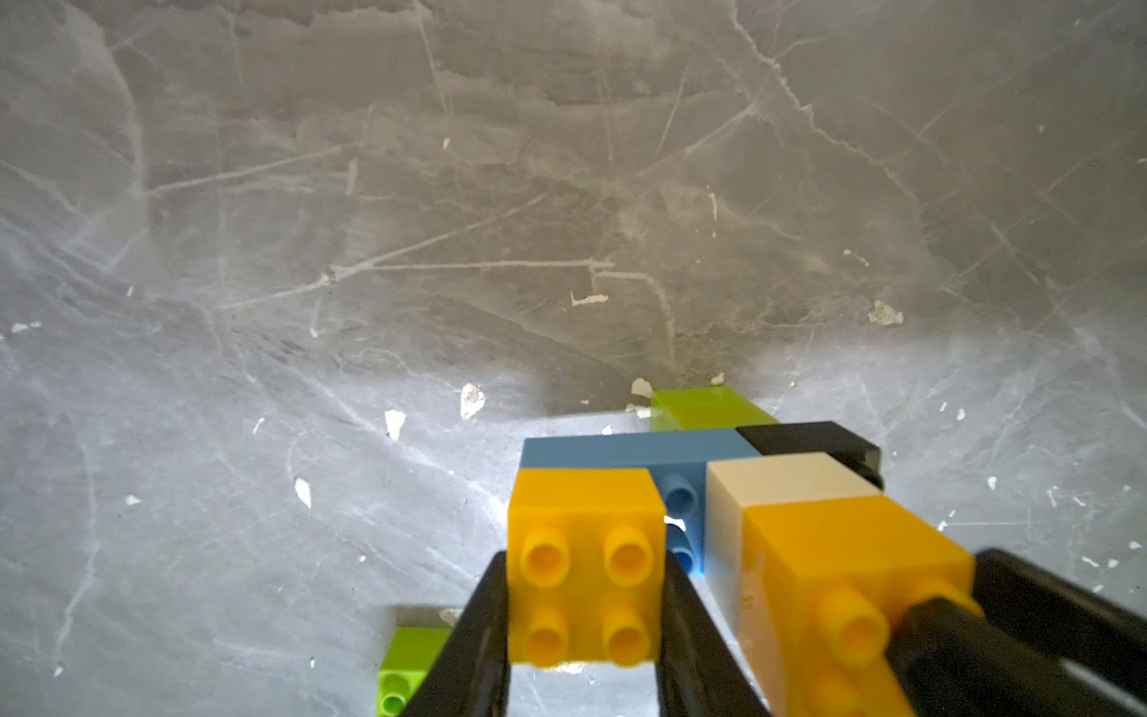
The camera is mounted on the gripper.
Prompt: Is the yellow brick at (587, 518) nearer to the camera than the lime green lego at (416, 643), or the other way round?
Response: yellow brick

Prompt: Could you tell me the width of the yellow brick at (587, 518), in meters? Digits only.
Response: 0.03

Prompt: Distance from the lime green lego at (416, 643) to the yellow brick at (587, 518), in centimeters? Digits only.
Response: 13

